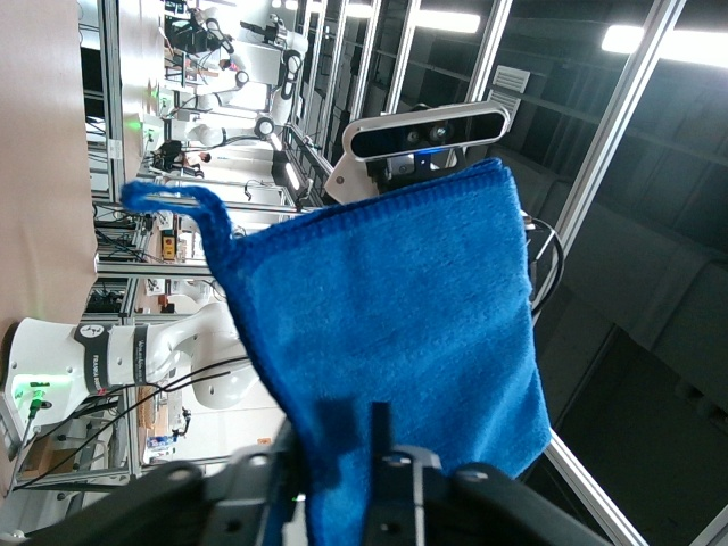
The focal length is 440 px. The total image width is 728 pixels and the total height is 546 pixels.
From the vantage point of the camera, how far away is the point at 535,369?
0.626 feet

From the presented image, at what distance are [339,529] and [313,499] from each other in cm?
1.5

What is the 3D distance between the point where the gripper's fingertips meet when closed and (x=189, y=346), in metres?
0.803

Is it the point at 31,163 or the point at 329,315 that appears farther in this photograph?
the point at 31,163

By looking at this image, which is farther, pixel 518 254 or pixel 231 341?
pixel 231 341

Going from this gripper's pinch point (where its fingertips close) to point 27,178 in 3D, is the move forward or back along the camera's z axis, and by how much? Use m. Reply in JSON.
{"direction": "forward", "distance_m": 0.638}

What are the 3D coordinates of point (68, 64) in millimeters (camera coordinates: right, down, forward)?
(-715, -511, 1045)

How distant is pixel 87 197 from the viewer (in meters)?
1.230

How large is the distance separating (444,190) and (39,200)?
3.240 feet

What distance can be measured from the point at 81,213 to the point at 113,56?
1146mm

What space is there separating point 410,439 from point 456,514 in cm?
4.8

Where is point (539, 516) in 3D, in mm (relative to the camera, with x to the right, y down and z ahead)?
(37, 51, 94)

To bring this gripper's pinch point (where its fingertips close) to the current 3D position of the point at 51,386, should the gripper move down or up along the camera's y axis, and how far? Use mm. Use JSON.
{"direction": "down", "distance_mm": 132}

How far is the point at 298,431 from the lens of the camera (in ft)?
0.432

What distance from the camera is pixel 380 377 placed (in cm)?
14.5

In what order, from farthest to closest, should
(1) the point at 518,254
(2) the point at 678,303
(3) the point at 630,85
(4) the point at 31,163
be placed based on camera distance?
(2) the point at 678,303 > (3) the point at 630,85 > (4) the point at 31,163 > (1) the point at 518,254

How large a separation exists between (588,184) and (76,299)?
65.20 inches

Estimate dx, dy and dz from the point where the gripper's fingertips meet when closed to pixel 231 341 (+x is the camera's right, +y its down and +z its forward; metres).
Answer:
(-0.257, 0.063, 0.702)

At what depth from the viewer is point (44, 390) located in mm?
781

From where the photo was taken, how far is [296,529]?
142mm

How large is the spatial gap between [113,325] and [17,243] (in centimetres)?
21.4

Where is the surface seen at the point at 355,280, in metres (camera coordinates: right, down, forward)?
(-0.004, 0.001, 0.140)

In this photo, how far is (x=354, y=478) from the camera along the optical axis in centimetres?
14.0

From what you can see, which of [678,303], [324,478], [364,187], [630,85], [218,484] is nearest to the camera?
[218,484]

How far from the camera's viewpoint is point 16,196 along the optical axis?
2.486ft

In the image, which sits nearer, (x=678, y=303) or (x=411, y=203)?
(x=411, y=203)

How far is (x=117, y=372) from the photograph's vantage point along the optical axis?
82.9cm
